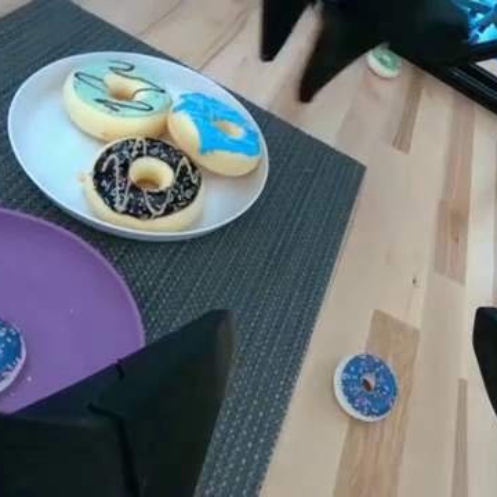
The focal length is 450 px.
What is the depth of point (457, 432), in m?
0.354
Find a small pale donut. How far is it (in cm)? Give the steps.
Pixel: (213, 133)
Edges: (171, 111), (259, 161)
Size in the image = √((259 - 171)² + (161 - 111)²) = 101 px
True size ≈ 7.8 cm
Distance = focal length · true size / size in the image = 450 · 7.8 / 101 = 34.8 cm
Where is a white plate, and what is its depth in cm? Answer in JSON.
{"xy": [54, 149], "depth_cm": 33.0}
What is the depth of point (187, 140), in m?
0.346
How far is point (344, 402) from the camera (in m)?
0.316
